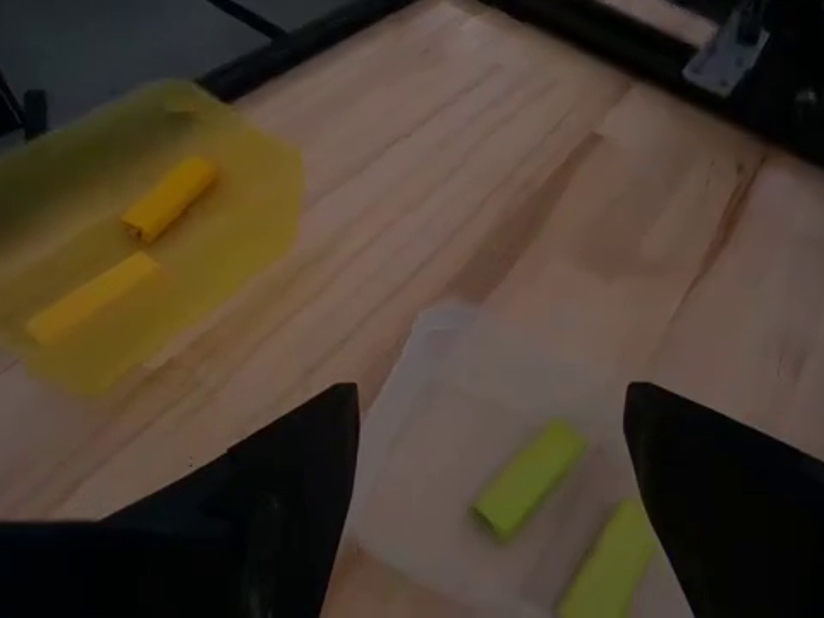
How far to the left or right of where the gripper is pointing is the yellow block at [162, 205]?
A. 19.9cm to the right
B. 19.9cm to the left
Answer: B
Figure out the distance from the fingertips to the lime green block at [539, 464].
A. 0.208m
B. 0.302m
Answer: A
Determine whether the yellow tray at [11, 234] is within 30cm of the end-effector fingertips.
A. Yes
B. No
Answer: B
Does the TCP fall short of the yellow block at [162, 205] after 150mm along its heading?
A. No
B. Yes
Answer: B
